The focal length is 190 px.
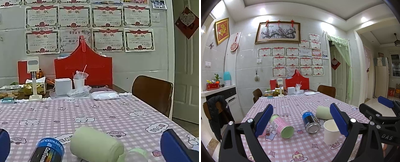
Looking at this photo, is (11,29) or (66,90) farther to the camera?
(11,29)

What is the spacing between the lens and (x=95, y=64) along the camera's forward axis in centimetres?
134.1

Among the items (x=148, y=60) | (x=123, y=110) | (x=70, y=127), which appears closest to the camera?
(x=70, y=127)

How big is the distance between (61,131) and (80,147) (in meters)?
0.22

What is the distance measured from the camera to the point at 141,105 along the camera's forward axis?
0.86 metres

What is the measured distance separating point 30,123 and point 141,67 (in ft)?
3.94

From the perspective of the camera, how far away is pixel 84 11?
1477 millimetres

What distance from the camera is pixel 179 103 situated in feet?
8.27

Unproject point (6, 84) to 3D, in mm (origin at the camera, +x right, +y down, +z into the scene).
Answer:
(-769, 30, 1429)

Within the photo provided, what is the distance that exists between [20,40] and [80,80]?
0.66 metres

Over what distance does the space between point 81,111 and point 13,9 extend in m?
1.10

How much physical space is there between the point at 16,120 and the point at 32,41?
918mm

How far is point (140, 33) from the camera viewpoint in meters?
1.60

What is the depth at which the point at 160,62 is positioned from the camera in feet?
5.50

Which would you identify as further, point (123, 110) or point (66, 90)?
point (66, 90)

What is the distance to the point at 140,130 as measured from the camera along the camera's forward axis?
0.59 meters

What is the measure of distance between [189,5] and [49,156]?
99.61 inches

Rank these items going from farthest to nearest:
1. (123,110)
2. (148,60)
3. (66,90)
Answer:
(148,60) > (66,90) > (123,110)

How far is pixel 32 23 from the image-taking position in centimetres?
140.8

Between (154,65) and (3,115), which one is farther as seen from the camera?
(154,65)

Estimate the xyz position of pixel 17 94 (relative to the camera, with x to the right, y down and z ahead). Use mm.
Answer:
(-470, 77, 1014)

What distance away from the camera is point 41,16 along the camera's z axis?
141.4 cm

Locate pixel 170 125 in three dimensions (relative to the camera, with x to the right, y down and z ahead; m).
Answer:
(0.248, 0.151, 0.606)
